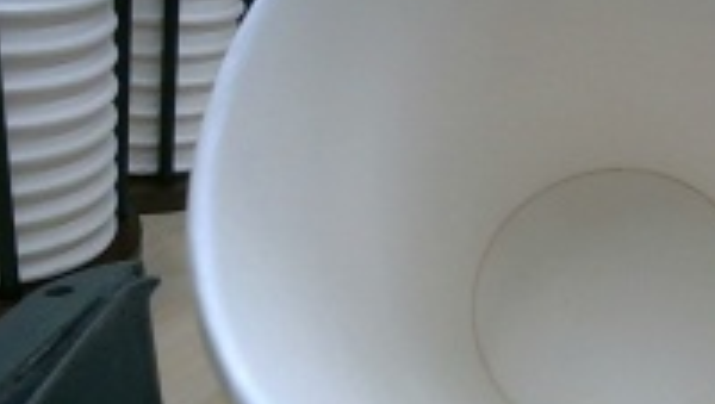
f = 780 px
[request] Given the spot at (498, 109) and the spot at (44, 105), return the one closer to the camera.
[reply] The spot at (498, 109) is closer.
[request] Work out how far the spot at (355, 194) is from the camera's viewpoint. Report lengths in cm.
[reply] Roughly 11.2 centimetres.
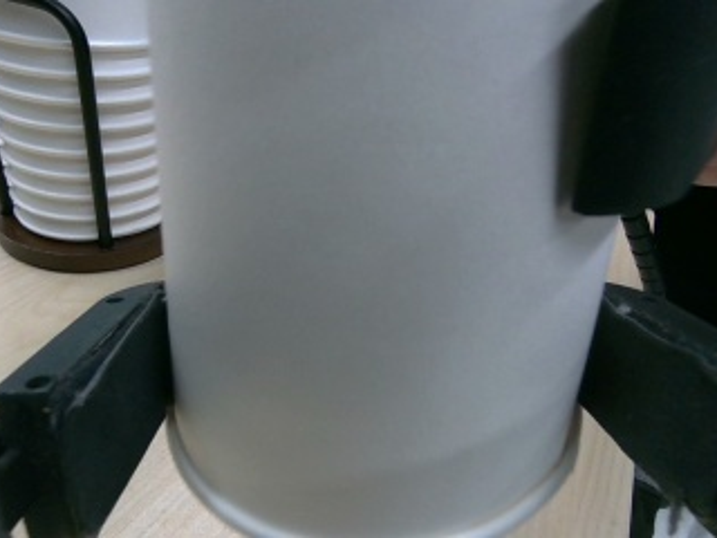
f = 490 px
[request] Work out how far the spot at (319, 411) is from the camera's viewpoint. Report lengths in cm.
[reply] Roughly 6.3 centimetres.
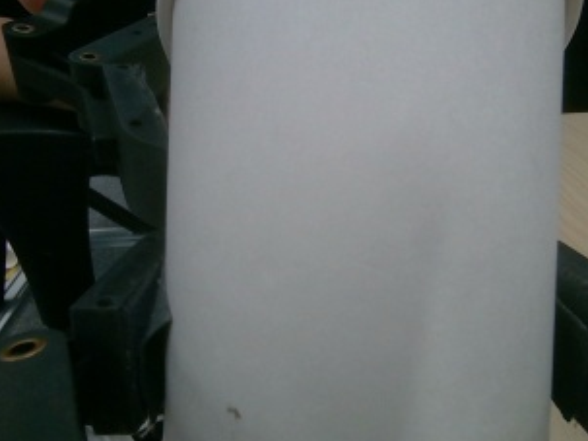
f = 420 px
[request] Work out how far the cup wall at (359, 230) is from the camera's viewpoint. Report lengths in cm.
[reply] Roughly 5.4 centimetres.
